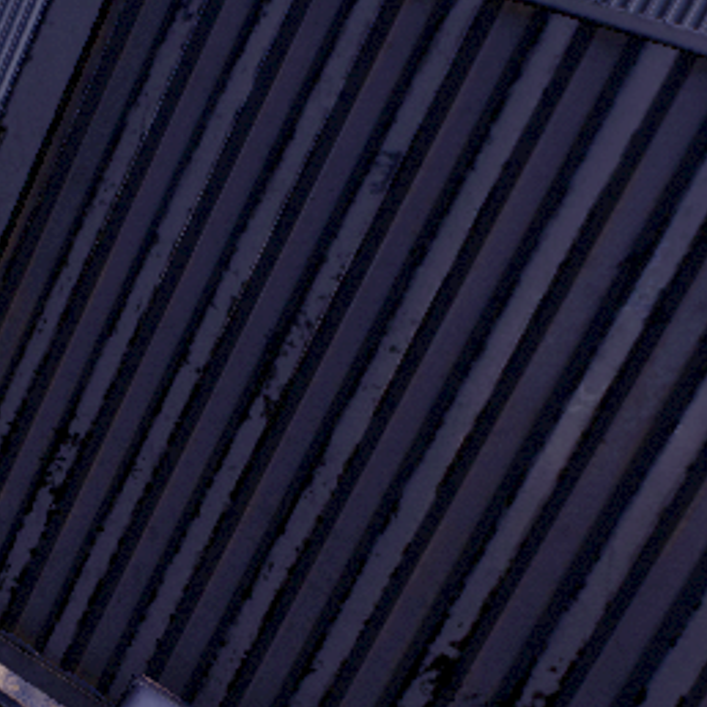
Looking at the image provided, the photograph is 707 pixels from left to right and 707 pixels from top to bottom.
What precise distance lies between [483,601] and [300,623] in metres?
0.56

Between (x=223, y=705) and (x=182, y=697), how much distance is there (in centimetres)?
15

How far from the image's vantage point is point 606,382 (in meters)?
2.71

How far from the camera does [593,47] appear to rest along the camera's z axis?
116 inches

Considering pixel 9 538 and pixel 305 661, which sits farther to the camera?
pixel 9 538

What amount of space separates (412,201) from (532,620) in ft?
4.31

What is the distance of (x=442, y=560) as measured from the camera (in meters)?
2.69

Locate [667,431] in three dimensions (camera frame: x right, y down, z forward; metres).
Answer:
(0.84, 0.25, 2.66)

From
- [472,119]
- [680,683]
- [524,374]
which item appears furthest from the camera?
[472,119]

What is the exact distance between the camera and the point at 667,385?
107 inches

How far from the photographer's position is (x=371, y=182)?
9.62 feet

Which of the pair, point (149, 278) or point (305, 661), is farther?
point (149, 278)

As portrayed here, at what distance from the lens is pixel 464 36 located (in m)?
2.97

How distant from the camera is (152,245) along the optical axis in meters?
3.01

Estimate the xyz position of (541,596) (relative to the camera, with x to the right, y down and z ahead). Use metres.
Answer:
(0.54, 0.72, 2.63)

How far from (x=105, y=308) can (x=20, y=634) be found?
1.19m

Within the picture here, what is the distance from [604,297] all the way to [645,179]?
1.11ft

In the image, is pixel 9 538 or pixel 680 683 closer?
pixel 680 683

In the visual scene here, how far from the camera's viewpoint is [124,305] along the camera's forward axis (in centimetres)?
298

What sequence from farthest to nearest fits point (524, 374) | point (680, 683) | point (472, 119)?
point (472, 119) → point (524, 374) → point (680, 683)

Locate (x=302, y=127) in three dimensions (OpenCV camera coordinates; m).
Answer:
(-0.19, -0.68, 3.00)

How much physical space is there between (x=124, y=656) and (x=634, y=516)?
5.28 ft

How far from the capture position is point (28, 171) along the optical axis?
121 inches
